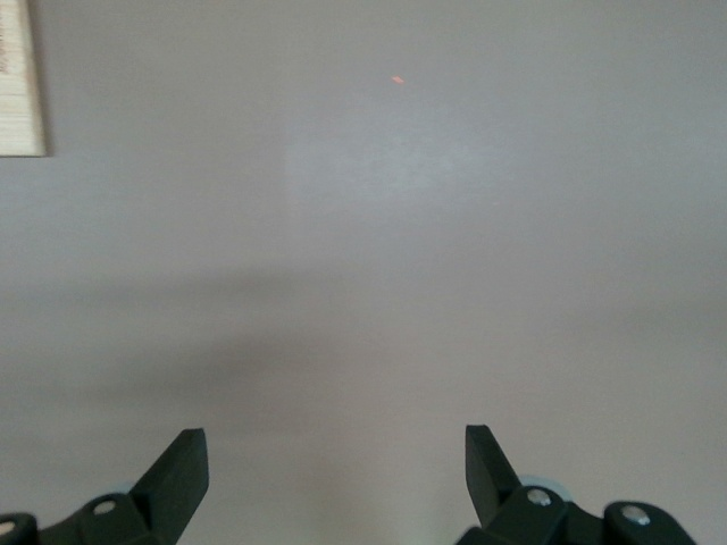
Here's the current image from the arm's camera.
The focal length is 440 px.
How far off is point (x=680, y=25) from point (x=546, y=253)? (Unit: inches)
Close to 13.0in.

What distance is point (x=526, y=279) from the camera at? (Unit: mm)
It's 581mm away.

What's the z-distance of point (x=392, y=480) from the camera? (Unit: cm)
Maybe 60.6cm.

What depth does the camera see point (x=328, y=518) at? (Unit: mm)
About 605mm.

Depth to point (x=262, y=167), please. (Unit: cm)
53.1cm from the camera.

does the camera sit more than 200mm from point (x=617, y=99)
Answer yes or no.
Yes.

